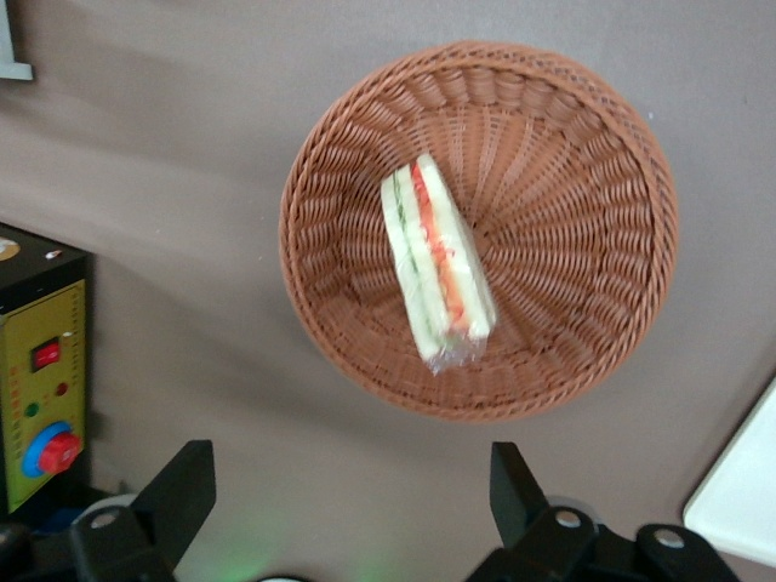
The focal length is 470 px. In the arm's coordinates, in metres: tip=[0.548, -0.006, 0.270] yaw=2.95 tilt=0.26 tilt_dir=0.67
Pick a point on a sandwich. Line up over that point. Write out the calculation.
Sandwich: at (435, 261)
Spot straight below the gripper: (413, 288)
Offset right in the image: about 0.014 m
Offset up in the image: about 0.017 m
Image right, in the arm's axes = (cos(yaw), sin(yaw)) = (cos(2.95), sin(2.95)) = (-0.982, 0.190)
Image up, in the arm's axes = (-sin(yaw), cos(yaw)) = (-0.190, -0.982)
Move = offset right * image right + offset up * image up = 0.014 * (-0.982, 0.190) + 0.017 * (-0.190, -0.982) = (-0.017, -0.014) m
Target = tip + move = (0.548, -0.006) + (-0.017, -0.014) = (0.531, -0.020) m
Length of the move = sqrt((-0.017)^2 + (-0.014)^2) = 0.022 m
Lined up before the move (within 0.02 m)? 0.022 >= 0.02, so no
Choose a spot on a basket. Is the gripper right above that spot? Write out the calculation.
Basket: at (583, 158)
Spot straight below the gripper: (413, 288)
Offset right in the image: about 0.118 m
Offset up in the image: about 0.078 m
Image right, in the arm's axes = (cos(yaw), sin(yaw)) = (cos(2.95), sin(2.95)) = (-0.982, 0.190)
Image up, in the arm's axes = (-sin(yaw), cos(yaw)) = (-0.190, -0.982)
Move = offset right * image right + offset up * image up = 0.118 * (-0.982, 0.190) + 0.078 * (-0.190, -0.982) = (-0.131, -0.054) m
Target = tip + move = (0.548, -0.006) + (-0.131, -0.054) = (0.417, -0.060) m
Length of the move = sqrt((-0.131)^2 + (-0.054)^2) = 0.142 m
Lined up (within 0.02 m)? 0.142 >= 0.02, so no
